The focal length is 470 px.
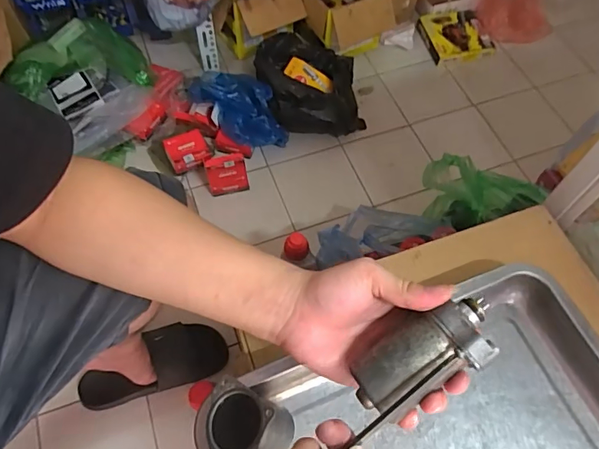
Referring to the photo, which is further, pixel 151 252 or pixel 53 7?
pixel 53 7

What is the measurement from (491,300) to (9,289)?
1.560 feet

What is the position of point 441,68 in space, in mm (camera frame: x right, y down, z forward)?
(403, -441, 1320)

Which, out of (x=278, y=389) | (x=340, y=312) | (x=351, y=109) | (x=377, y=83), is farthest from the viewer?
(x=377, y=83)

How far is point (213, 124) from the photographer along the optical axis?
44.94 inches

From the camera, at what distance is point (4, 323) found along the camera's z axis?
1.338ft

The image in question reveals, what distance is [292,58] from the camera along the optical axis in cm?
121.8

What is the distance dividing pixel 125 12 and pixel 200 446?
1281mm

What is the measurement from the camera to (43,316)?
41.7cm

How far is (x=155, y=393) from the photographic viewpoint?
89.2 cm

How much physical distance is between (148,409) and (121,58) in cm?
80.4

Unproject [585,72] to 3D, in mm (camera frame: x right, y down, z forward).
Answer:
(798, -424, 1303)

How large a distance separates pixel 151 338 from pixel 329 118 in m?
0.618

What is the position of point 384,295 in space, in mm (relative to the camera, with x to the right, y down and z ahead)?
(60, 50, 328)

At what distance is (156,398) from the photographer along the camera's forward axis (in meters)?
0.890

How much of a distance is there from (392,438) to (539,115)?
109.3 centimetres

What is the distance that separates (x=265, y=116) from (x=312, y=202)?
0.790 ft

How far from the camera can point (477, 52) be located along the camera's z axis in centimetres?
134.3

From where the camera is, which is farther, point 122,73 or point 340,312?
point 122,73

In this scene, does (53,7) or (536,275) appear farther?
(53,7)

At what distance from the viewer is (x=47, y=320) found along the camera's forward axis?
1.376ft

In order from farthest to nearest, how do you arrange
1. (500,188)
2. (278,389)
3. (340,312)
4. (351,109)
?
1. (351,109)
2. (500,188)
3. (278,389)
4. (340,312)

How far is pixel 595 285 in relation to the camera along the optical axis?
539 mm
